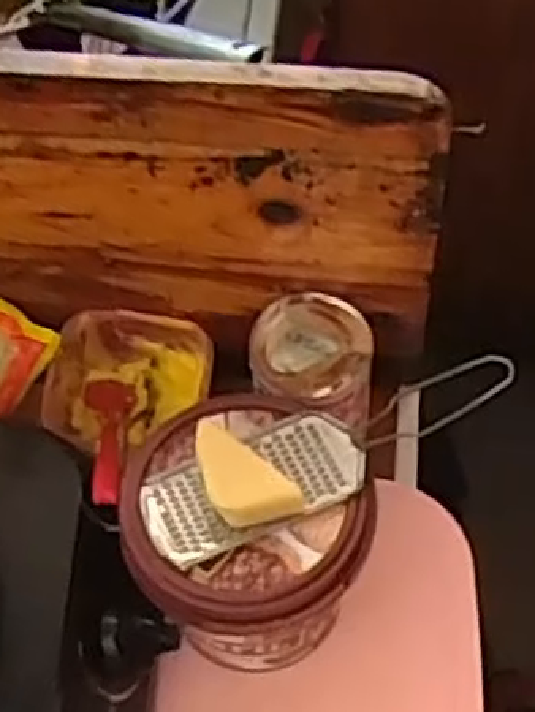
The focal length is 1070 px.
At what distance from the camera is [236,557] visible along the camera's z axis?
0.53m

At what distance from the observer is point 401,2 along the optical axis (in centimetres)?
118.6

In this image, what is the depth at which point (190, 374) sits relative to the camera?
706 millimetres

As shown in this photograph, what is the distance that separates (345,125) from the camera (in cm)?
54.3

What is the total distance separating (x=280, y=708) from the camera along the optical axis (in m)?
0.62

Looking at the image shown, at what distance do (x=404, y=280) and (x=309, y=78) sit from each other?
0.506 feet

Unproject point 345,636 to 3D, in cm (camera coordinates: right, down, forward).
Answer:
(4.9, 17.6, 65.3)

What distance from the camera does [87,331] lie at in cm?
70.7

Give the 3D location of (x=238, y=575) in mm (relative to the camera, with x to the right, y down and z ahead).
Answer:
(-14, 109, 524)

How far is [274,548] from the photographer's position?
1.742 ft

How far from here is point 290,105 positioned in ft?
1.76

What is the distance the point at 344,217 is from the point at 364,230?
0.050 feet

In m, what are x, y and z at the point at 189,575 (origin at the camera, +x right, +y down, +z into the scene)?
(-0.039, 0.109, 0.524)

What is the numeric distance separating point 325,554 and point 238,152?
0.21 metres

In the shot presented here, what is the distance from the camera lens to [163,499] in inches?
21.52
